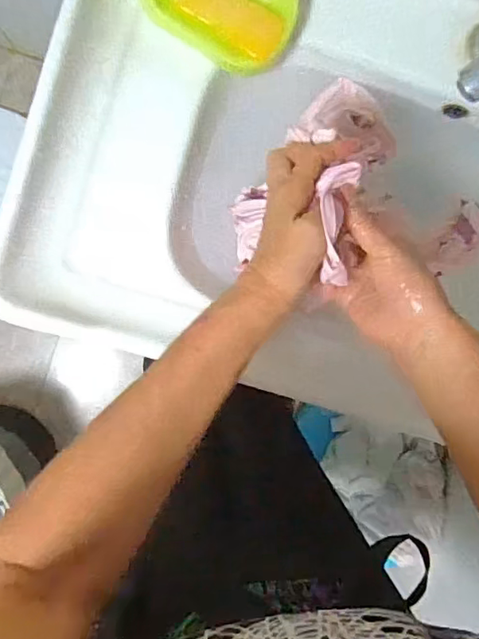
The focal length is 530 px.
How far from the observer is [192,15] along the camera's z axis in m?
0.482

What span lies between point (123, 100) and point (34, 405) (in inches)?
43.44

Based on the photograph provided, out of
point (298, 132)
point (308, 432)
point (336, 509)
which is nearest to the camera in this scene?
point (298, 132)

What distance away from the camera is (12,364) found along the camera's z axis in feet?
4.557

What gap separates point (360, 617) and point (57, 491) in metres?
0.195

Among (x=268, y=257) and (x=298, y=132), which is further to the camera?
(x=298, y=132)

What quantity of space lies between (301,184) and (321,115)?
23.3cm

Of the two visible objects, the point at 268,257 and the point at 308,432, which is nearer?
the point at 268,257

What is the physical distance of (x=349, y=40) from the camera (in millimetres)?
560

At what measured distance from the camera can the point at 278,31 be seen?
49.4 centimetres

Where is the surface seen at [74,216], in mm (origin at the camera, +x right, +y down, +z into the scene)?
(-160, -100, 517)

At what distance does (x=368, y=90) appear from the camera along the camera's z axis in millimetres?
581

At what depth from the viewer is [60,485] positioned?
0.315 meters

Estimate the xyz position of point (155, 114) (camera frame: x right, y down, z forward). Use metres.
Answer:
(-0.088, -0.215, 0.550)

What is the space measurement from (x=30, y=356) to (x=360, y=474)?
2.875ft

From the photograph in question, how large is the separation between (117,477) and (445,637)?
0.246 metres

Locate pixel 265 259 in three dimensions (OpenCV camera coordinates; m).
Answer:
(0.018, -0.042, 0.367)

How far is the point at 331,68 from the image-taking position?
22.55 inches

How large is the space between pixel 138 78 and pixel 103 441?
379 millimetres

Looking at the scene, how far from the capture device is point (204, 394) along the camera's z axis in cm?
35.5

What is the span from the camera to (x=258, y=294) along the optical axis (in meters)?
0.363

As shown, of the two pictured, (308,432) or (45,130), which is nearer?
(45,130)

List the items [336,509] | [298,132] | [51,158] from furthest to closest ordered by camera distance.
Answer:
1. [336,509]
2. [51,158]
3. [298,132]
